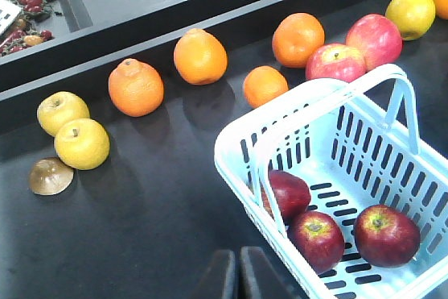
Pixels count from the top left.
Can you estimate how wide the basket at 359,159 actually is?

Approx. 19.7 centimeters

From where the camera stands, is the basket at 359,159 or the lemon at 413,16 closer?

The basket

